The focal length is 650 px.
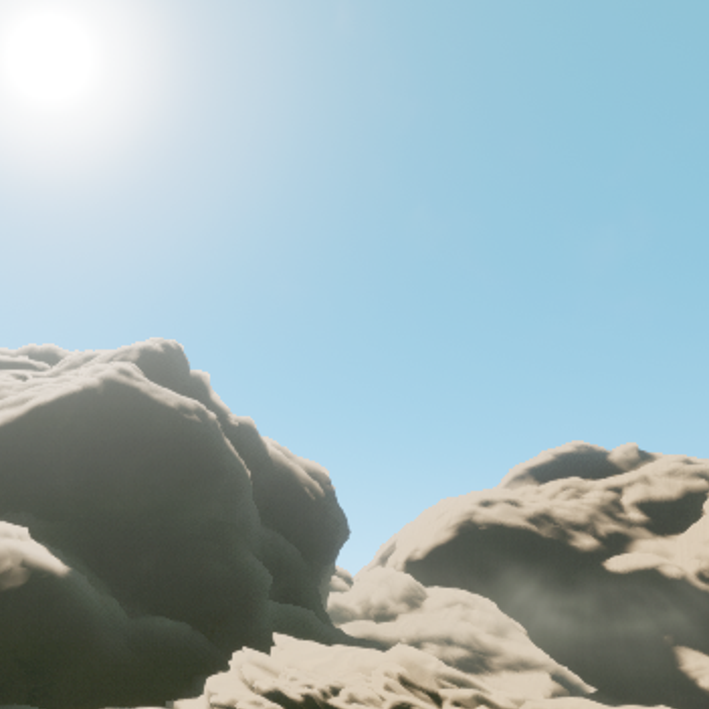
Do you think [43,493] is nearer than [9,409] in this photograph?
Yes

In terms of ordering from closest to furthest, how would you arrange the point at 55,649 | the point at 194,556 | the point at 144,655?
1. the point at 55,649
2. the point at 144,655
3. the point at 194,556

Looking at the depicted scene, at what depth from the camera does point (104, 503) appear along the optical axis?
36.8 meters

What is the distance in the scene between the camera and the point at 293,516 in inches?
2411

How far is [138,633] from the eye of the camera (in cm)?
2811

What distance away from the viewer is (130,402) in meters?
41.9

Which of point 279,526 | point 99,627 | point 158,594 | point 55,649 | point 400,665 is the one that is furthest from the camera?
point 279,526

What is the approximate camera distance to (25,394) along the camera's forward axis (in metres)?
39.1

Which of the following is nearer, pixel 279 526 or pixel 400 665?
pixel 400 665

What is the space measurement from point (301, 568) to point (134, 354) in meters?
23.6

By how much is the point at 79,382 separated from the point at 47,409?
12.4 feet

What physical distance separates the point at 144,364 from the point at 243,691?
128ft

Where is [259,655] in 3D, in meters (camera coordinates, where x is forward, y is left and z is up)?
(21.96, 3.43, -10.76)

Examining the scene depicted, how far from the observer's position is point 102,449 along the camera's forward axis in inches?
1473

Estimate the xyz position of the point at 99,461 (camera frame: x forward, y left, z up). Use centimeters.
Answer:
(3700, 1556, -668)

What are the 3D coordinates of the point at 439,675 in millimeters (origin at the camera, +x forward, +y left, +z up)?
(20362, -2538, -10223)

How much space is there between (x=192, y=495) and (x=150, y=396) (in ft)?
25.2

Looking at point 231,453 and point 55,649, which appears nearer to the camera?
point 55,649

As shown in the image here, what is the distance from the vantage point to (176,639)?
2907 cm

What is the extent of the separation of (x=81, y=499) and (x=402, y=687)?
24.1m

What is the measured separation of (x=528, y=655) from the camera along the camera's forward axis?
7898cm

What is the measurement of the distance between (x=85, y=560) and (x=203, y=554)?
735 centimetres

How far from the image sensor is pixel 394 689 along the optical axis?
63.0ft
